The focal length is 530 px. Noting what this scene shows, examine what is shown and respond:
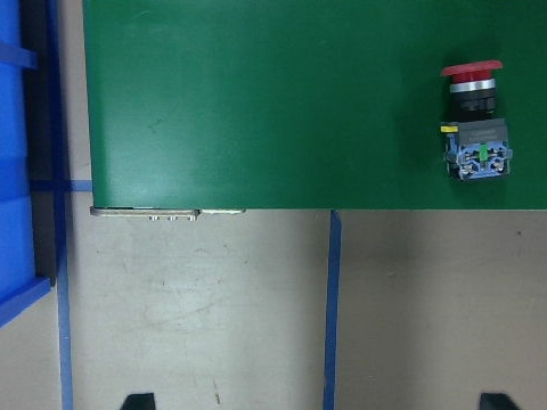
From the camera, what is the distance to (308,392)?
1.579ft

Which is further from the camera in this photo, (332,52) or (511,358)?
(511,358)

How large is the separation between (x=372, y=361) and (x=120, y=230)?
25.4 cm

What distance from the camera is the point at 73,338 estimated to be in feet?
1.566

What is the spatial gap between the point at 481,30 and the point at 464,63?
25 mm

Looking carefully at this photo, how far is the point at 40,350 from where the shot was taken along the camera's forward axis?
0.479 metres

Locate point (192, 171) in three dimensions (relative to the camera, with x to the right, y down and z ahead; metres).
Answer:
(-0.059, -0.024, 0.385)

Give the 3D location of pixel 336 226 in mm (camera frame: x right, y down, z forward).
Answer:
(55, 18, 460)

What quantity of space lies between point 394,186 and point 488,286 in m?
0.157

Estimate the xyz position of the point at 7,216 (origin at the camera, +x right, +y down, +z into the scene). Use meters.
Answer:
(-0.207, 0.009, 0.414)

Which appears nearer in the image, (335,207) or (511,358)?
(335,207)

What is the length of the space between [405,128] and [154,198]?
0.188 m

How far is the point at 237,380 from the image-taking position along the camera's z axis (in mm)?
481

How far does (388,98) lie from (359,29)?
52 mm

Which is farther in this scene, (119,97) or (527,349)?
(527,349)

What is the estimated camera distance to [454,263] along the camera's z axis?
0.463m

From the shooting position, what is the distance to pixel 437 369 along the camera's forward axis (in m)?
0.477

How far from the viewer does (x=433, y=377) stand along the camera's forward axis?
1.567ft

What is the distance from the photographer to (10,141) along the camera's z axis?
0.419m

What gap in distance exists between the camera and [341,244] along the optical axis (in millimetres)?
462

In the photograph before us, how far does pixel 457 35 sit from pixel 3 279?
0.382 metres
